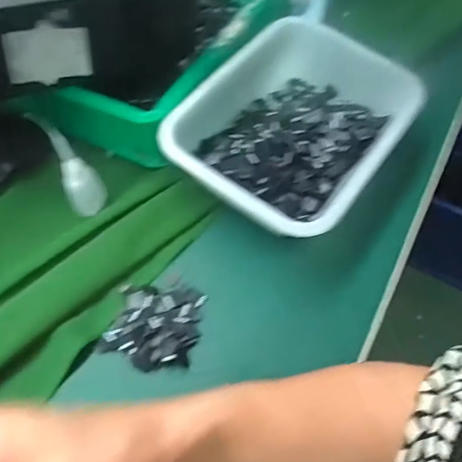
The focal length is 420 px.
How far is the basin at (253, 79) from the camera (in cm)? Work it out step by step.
Endpoints: (353, 40), (229, 205)
Real size ~ 21.6 cm
Size in pixels = sqrt((353 - 229)**2 + (205 - 40)**2) = 206 px
Distance from the camera = focal length * real size / size in pixels = 420 * 21.6 / 206 = 44.0 cm
